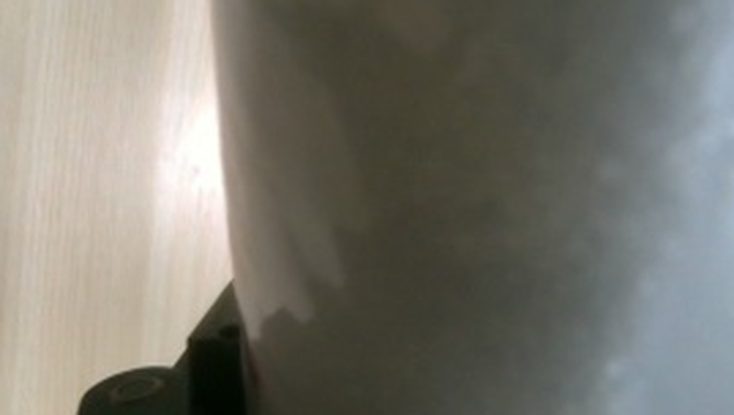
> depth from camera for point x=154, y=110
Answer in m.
0.216m
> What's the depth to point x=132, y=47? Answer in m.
0.205m
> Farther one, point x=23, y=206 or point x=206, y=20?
point x=206, y=20
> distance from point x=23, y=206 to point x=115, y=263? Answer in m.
0.040m
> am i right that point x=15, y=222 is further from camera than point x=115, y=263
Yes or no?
no
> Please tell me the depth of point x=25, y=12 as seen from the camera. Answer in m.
0.168m
